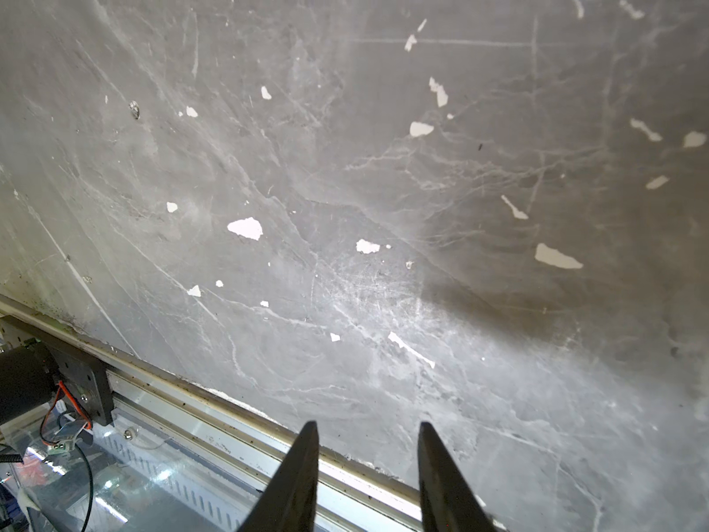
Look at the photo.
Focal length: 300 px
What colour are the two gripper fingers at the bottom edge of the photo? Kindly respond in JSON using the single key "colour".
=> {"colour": "black"}
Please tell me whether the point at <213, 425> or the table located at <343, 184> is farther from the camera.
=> The point at <213, 425>
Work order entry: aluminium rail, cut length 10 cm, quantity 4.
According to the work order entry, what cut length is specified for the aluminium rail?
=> The specified cut length is 10 cm.
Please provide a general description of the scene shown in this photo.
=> The photo shows a grey, marble-patterned surface with pale veins and scattered, irregular white patches. Two dark, tapered gripper fingers extend from the bottom edge, and a metal rail runs diagonally across the lower part of the view. In the lower left corner, there are a dark bracket, several wires and a clear, shiny area.
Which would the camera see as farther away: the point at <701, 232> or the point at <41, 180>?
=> The point at <41, 180>
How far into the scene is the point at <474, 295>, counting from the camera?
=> 13.3 centimeters
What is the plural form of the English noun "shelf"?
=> The plural form of "shelf" is "shelves".
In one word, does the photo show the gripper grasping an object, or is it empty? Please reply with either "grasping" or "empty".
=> Empty
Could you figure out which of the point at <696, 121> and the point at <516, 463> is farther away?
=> The point at <516, 463>
